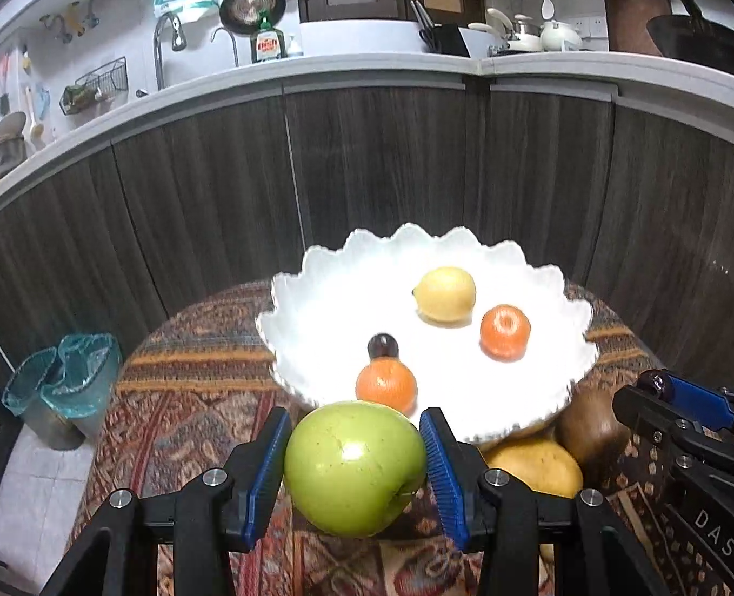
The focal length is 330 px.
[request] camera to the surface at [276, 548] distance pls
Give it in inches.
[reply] 6.2 inches.
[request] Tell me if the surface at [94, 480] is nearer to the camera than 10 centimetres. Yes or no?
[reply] No.
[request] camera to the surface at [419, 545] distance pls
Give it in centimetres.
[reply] 16.1 centimetres.
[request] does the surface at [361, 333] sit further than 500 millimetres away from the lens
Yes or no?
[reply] No.
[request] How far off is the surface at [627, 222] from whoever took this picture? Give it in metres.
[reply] 0.360 metres.
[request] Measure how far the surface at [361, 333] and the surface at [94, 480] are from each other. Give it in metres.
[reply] 0.295 metres.
